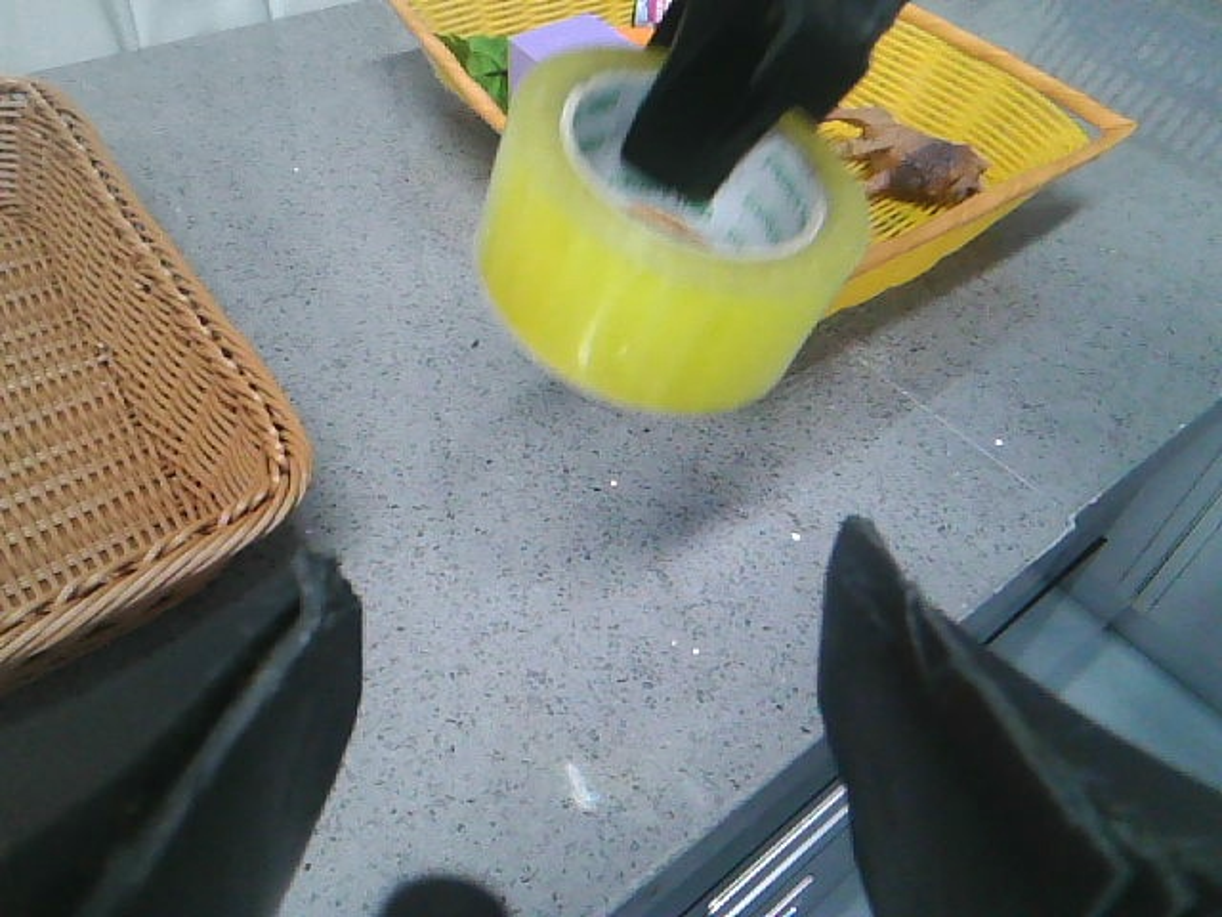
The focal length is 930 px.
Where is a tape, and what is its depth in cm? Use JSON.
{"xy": [669, 304], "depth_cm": 24.1}
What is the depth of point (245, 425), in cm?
34.0
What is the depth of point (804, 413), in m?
0.443
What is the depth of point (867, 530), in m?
0.110
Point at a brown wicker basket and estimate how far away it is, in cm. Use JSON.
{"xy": [155, 449], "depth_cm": 38.3}
